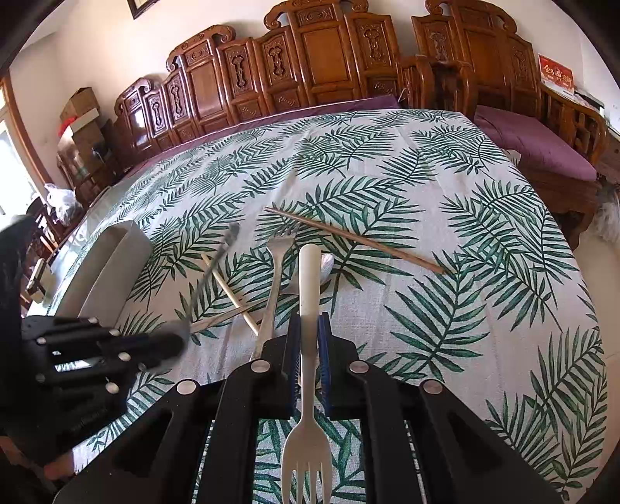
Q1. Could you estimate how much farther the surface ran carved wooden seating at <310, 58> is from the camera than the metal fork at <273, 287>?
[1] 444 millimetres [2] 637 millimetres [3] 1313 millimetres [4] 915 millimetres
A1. [2]

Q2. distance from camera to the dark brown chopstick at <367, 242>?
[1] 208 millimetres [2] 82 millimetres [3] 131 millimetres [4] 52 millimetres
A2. [1]

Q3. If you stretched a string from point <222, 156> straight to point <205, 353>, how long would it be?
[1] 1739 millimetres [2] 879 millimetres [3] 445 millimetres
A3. [3]

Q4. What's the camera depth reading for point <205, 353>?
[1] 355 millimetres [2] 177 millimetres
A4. [2]

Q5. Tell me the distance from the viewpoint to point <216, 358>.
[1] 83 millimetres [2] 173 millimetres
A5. [2]

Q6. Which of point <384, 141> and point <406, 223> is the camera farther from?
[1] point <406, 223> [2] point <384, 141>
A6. [2]

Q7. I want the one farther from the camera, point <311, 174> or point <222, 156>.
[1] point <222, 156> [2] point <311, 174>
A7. [1]

